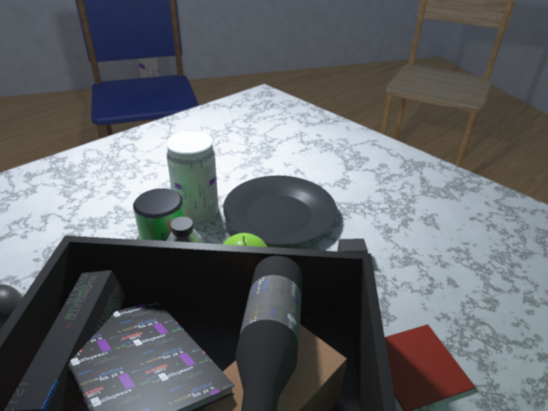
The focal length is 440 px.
(1) At what distance from the camera does the book at x=146, y=366 appear? Report lengths in m. Format: JSON
Solution: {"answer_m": 0.454}
(2) How much distance lies between the jar at x=194, y=174 and the plate at x=280, y=209, point to point? Report lengths in m. Format: JSON
Solution: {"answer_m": 0.185}
(3) In this picture, how far from the camera is the plate at x=280, y=209? Report lengths in m. Format: JSON
Solution: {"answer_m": 0.828}
(4) Please report the distance between the lens and the point at x=283, y=198. Report lengths in m. Format: JSON
Solution: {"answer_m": 0.857}
(5) Can you tell if the tile at x=423, y=368 is closer to the camera than the jar at x=194, y=174? Format: JSON
Solution: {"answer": true}
(6) Is the point at x=298, y=409 more than 0.18 meters from where the picture was taken? Format: JSON
Solution: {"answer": true}
